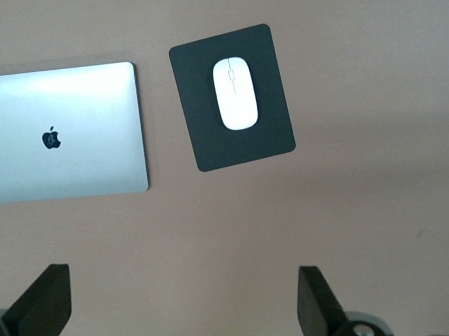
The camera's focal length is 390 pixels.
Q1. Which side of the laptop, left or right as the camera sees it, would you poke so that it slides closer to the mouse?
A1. left

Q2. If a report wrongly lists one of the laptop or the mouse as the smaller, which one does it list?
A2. the laptop

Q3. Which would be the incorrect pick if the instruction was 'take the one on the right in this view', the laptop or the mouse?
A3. the laptop

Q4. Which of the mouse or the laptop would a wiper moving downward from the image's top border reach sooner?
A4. the mouse

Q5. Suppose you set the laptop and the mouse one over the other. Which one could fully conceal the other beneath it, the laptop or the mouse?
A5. the laptop

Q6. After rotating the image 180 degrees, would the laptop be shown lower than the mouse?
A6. no

